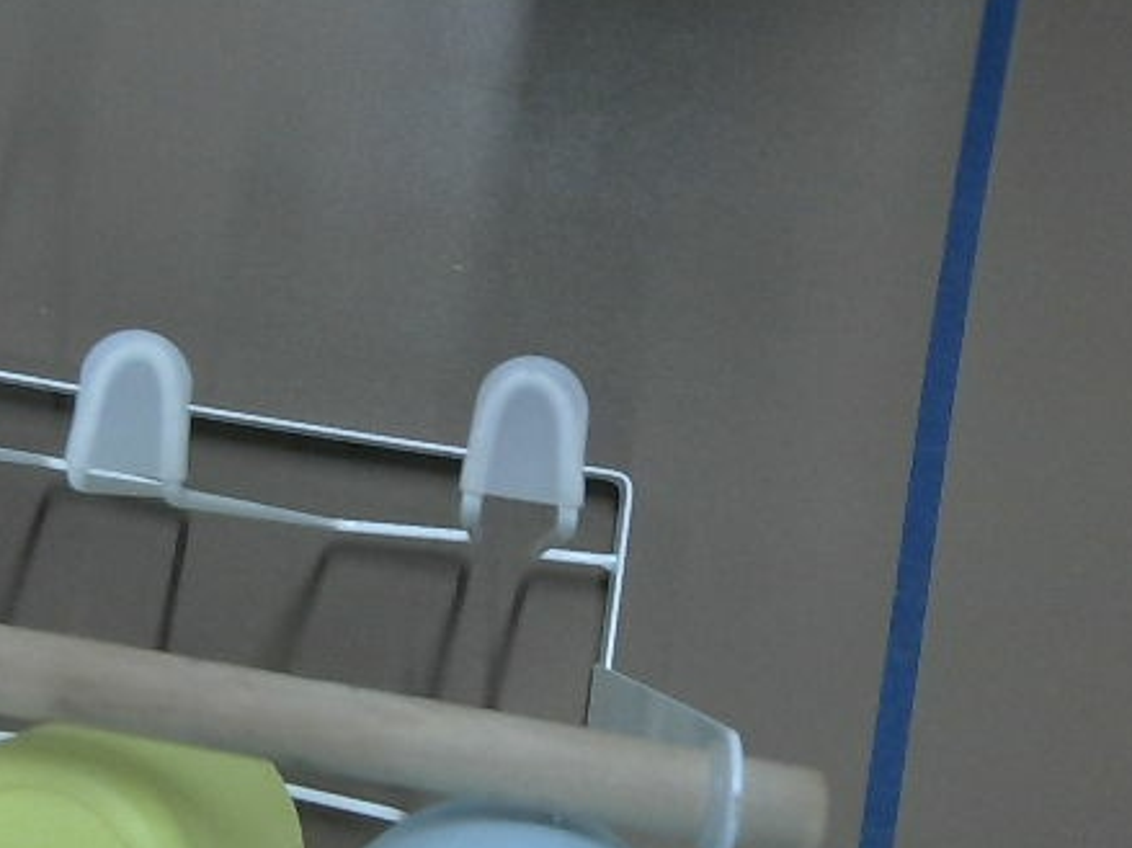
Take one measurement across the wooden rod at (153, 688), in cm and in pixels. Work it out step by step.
Actual span ≈ 1.2 cm
Edge pixels: (146, 732), (160, 653)
Apparent span = √((160 − 146)² + (732 − 653)²) = 80 px
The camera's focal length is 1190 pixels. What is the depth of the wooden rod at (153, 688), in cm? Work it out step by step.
Depth = focal length × actual span ÷ apparent span = 1190 × 1.2 ÷ 80 = 17.9 cm
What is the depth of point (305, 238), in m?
0.370
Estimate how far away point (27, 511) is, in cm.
35.7
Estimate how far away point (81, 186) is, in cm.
37.2
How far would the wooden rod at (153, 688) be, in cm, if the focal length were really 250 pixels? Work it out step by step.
Depth = focal length × actual span ÷ apparent span = 250 × 1.2 ÷ 80 = 3.8 cm
